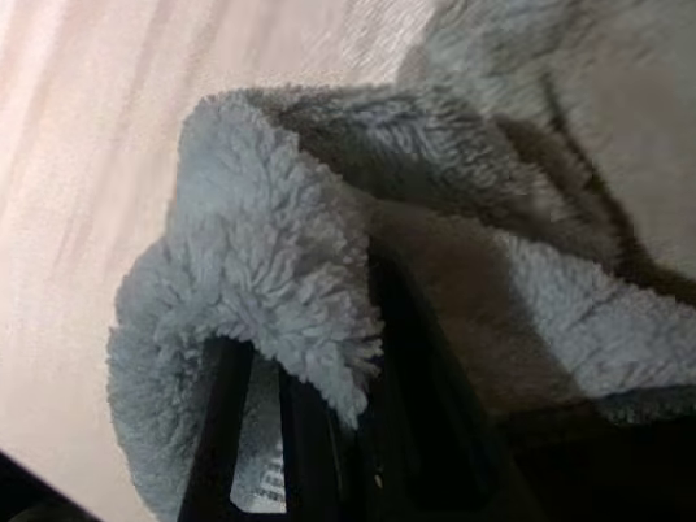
How far back from the lens is the spot at (497,283)? Report lengths in centimetres. Tell me briefly. Answer: 17.2cm.
Of the spot at (91,322) and the spot at (649,173), which one is farther from the camera? Tell me briefly. Answer: Looks like the spot at (91,322).
Estimate depth: the spot at (595,40). Report lengths in centimetres. Tell me briefly. Answer: Close to 19.8cm.
Calculate the distance from the spot at (612,461) to the spot at (594,29). Report lengths in centimetres. Tell me briefly. Answer: Around 9.9cm, point to point.
